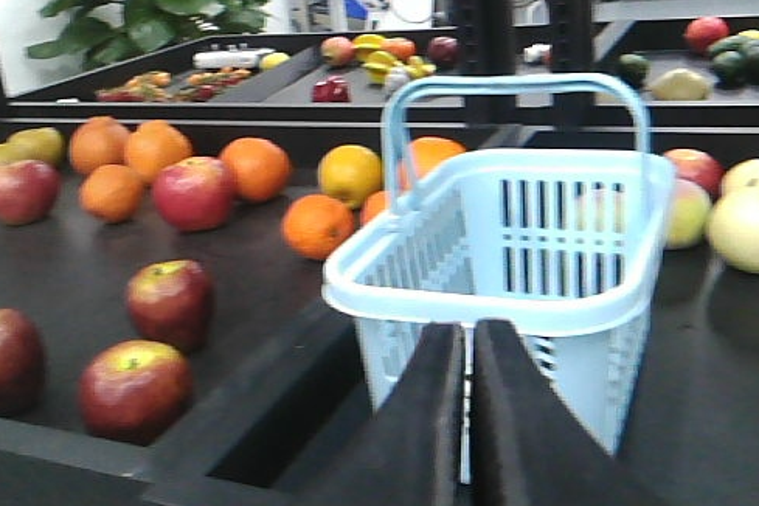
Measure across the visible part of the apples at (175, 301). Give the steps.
Actual size ≈ 7.4 cm
Endpoints: (127, 285), (211, 313)
Apparent size = sqrt((211 - 127)^2 + (313 - 285)^2) = 89 px
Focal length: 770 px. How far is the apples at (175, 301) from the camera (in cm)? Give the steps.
Distance from the camera = focal length * actual size / apparent size = 770 * 7.4 / 89 = 64.0 cm
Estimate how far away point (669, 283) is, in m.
0.74
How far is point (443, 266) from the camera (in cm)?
63.1
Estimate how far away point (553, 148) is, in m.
1.02
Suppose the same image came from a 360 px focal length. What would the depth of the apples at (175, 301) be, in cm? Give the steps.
Distance from the camera = focal length * actual size / apparent size = 360 * 7.4 / 89 = 29.9 cm
